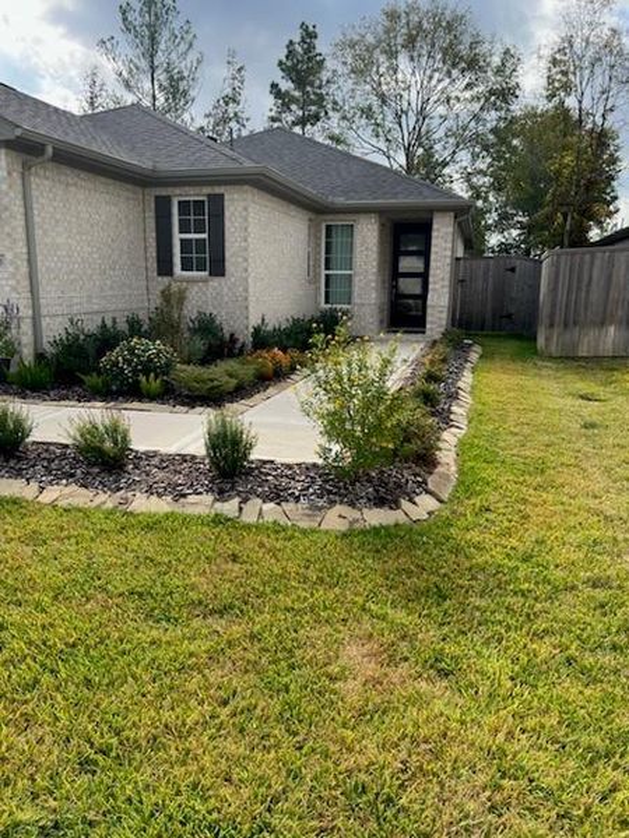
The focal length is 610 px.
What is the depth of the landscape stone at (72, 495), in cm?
448.0
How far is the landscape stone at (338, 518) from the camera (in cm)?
418.4
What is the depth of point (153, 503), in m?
4.359
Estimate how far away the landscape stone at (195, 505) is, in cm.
435.9
